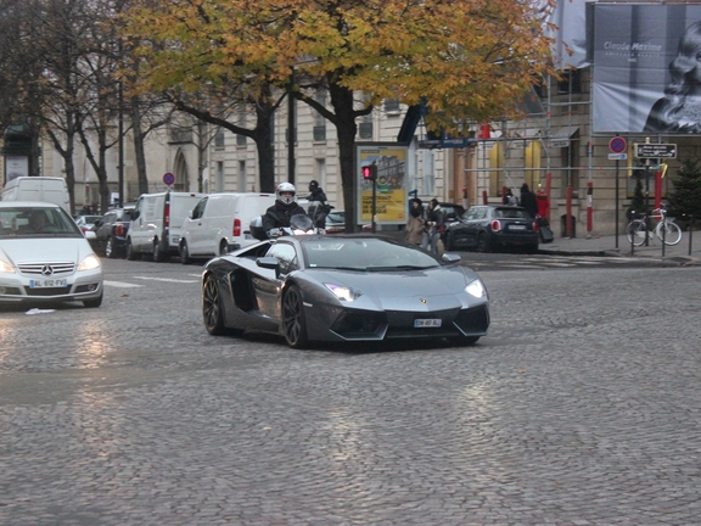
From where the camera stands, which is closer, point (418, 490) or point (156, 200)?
point (418, 490)

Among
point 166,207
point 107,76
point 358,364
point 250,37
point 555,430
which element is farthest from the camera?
point 107,76

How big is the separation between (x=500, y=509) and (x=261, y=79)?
26.0 meters

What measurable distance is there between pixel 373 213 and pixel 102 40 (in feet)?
42.8

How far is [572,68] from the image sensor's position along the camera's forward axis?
3685 cm

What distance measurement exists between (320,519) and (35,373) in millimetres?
6195

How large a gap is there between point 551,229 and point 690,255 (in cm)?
1317

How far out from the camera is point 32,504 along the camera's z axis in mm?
6347

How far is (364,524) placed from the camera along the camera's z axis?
19.1 ft

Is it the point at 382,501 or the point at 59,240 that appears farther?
the point at 59,240

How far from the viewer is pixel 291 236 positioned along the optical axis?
45.3ft

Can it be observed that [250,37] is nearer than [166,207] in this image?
Yes

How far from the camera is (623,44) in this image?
39.7 m

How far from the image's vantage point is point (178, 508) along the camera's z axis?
6.21 m

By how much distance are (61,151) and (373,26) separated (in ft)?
95.1

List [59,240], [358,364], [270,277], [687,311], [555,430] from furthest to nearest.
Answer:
1. [59,240]
2. [687,311]
3. [270,277]
4. [358,364]
5. [555,430]

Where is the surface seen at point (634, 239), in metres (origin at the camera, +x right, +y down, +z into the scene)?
(7.69, -0.64, 35.68)

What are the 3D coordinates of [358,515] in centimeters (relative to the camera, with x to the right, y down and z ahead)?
(4, 114, 598)

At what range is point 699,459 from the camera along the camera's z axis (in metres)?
7.12

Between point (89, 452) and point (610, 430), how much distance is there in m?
3.11

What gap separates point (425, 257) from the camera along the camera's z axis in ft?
43.8

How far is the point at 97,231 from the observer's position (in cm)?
4460

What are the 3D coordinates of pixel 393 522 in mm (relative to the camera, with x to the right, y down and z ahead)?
(191, 1149, 5831)
